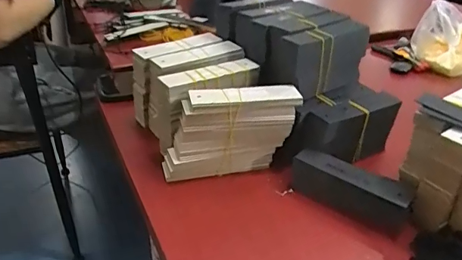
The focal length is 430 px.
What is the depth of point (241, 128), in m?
0.47
